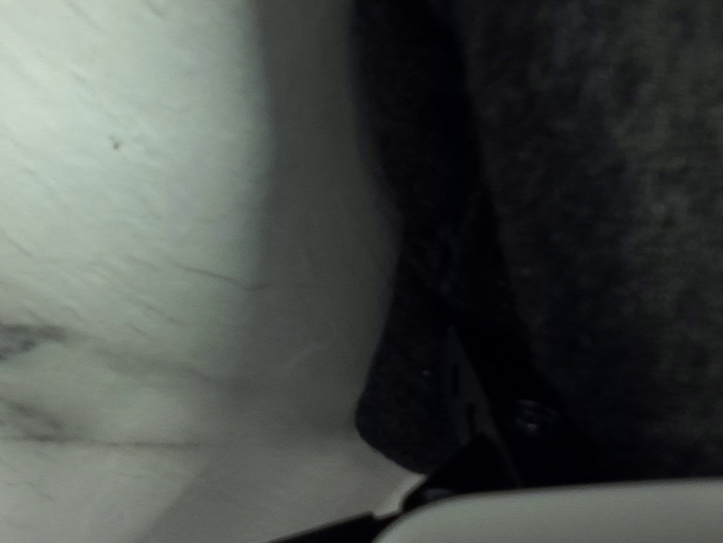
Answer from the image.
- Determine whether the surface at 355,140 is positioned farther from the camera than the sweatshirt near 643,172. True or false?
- True
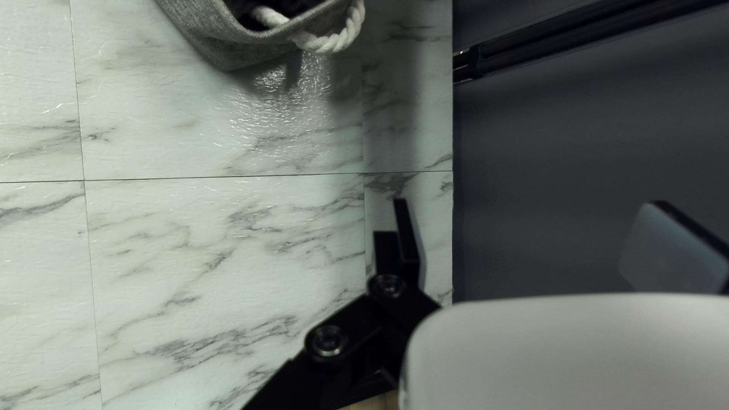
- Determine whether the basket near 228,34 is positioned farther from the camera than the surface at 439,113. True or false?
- False
